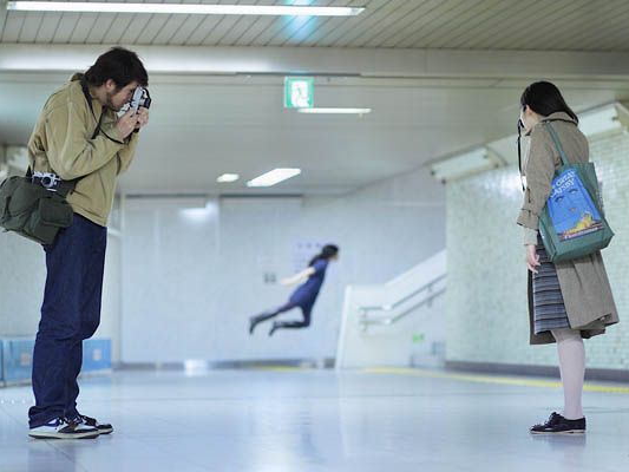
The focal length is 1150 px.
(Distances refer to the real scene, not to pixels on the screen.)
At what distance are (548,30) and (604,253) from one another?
4.32 metres

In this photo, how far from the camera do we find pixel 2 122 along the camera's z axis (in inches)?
583

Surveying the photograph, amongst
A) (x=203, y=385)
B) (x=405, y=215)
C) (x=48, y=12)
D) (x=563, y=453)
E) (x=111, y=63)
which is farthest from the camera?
(x=405, y=215)

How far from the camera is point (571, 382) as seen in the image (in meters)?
5.57

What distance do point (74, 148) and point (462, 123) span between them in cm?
1077

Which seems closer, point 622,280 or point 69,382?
point 69,382

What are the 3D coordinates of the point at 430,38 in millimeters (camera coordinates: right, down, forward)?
(1108, -1894, 11024)

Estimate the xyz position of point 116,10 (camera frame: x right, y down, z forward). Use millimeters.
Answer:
(-1668, -1901, 9679)

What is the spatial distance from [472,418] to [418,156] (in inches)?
495

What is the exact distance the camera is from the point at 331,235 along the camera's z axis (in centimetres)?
2500

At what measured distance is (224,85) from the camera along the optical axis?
41.4 ft

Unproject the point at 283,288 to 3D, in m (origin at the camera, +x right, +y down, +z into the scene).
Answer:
(-0.66, 1.13, 24.70)

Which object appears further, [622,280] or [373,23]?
[622,280]

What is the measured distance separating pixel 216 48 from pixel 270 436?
6439mm

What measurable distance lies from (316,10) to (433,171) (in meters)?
10.1

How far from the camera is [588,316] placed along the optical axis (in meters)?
5.41

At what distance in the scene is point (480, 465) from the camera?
4063mm

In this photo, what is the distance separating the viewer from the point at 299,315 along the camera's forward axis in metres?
24.8

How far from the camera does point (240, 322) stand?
81.0 feet

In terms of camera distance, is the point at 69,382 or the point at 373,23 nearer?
the point at 69,382

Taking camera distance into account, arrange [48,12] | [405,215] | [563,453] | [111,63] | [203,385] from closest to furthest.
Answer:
[563,453] → [111,63] → [48,12] → [203,385] → [405,215]

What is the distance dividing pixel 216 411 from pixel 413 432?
244cm

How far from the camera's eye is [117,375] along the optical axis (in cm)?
1805
